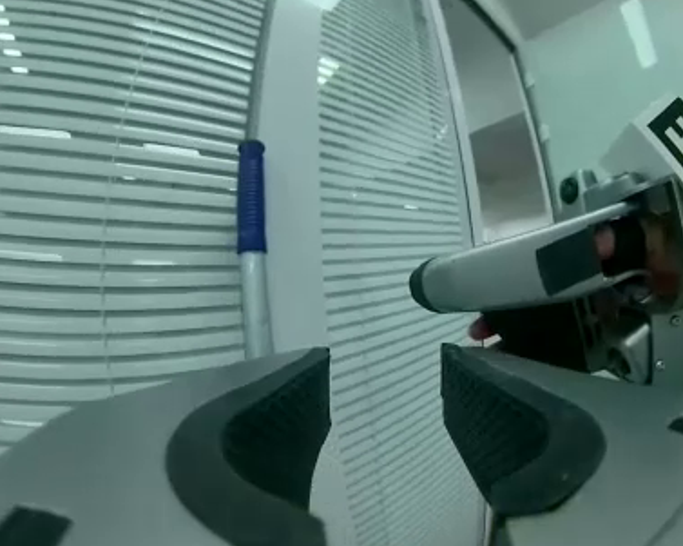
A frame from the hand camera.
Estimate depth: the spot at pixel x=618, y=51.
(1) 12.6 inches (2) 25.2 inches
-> 2
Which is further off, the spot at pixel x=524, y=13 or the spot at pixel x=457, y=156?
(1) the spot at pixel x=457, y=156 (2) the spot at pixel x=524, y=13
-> 2
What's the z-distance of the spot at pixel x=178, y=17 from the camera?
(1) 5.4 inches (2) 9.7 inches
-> 2
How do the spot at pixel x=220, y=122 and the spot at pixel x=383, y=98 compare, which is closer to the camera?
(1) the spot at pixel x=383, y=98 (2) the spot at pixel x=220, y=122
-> 2
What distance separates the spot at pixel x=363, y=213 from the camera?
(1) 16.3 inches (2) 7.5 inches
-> 1
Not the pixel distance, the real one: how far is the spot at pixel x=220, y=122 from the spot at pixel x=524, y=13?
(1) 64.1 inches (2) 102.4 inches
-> 2
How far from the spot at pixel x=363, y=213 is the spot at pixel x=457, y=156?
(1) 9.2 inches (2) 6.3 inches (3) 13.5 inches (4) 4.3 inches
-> 3
